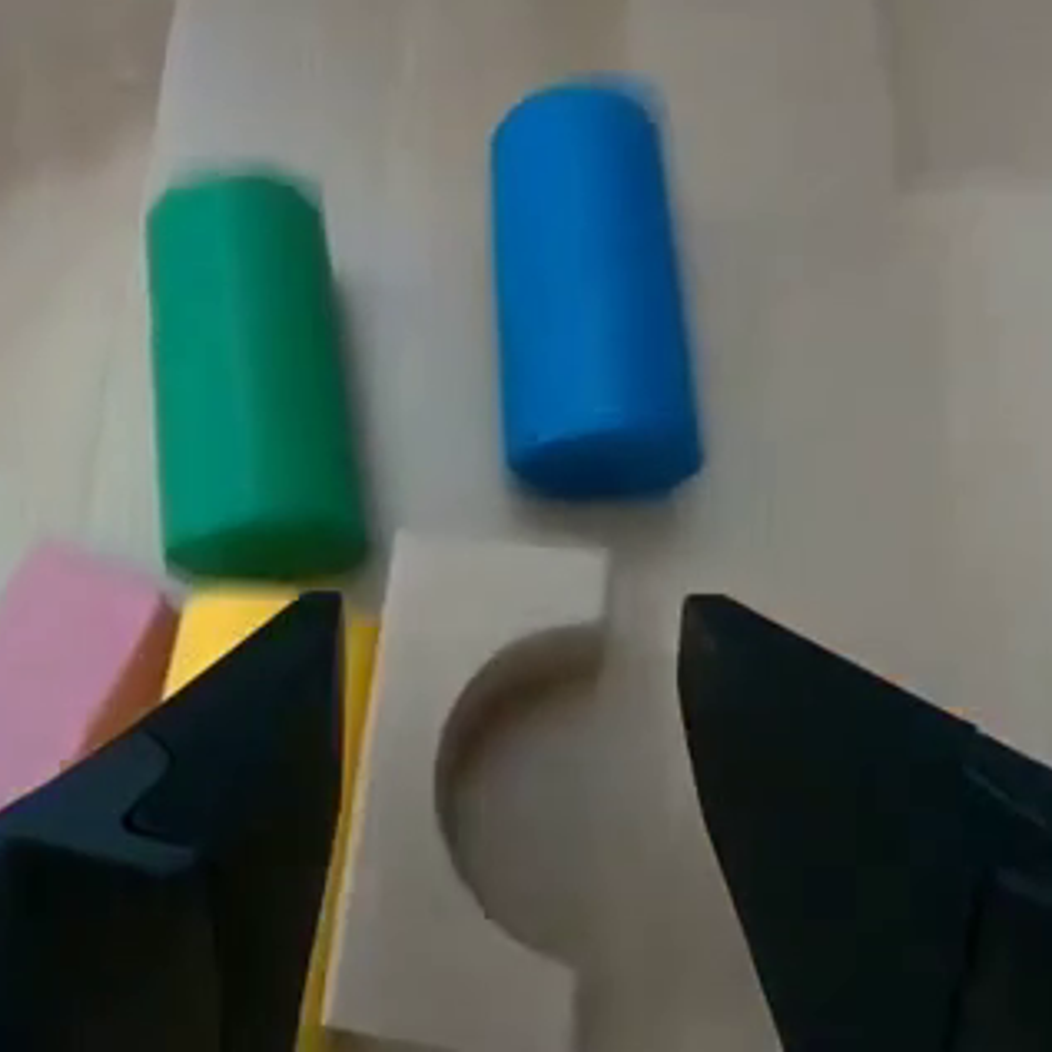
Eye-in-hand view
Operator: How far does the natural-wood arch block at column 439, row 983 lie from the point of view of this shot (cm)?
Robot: The depth is 11.9 cm.
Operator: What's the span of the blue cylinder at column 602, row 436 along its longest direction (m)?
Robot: Looks like 0.064 m.
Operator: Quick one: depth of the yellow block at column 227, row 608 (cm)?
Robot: The yellow block at column 227, row 608 sits about 14.3 cm away.
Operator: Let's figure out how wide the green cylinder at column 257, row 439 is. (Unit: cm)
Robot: About 2.8 cm, judging by the image.
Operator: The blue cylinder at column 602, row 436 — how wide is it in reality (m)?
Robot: 0.026 m wide.
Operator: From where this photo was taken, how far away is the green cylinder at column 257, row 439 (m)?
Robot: The depth is 0.149 m.
